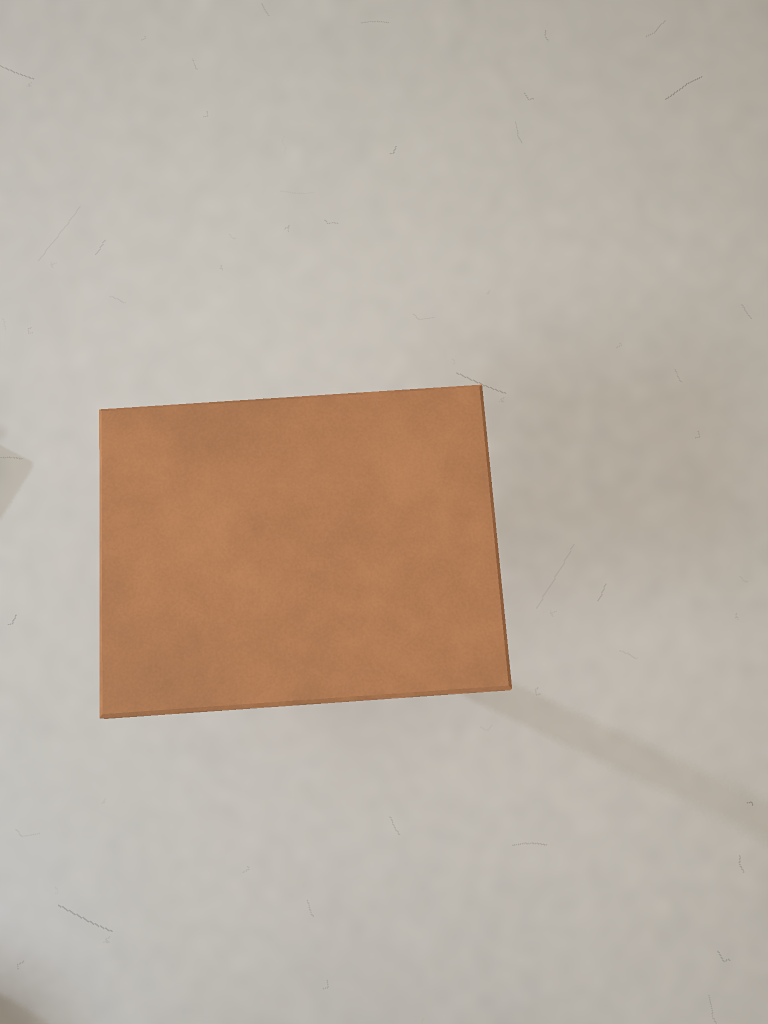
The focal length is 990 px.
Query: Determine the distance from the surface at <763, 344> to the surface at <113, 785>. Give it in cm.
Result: 34.7 centimeters
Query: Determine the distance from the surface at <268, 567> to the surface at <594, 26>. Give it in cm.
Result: 36.3 centimeters
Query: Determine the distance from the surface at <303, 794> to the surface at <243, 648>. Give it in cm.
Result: 15.4 centimeters
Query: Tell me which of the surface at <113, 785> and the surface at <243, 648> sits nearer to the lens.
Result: The surface at <243, 648>
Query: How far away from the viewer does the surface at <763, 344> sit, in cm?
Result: 45.4 centimeters
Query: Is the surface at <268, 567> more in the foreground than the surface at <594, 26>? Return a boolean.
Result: True
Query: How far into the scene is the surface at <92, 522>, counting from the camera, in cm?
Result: 43.3 centimeters
